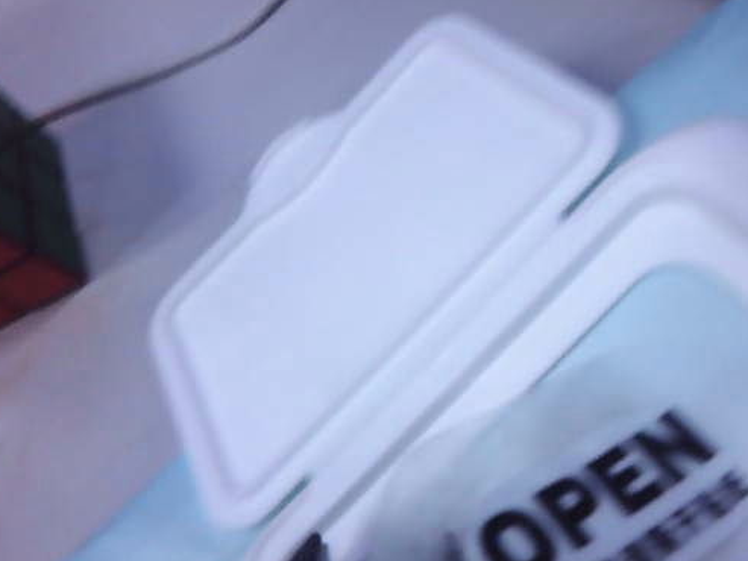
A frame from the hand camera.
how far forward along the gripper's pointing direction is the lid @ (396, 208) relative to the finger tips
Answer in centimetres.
~6 cm
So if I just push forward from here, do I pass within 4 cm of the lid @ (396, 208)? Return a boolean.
true
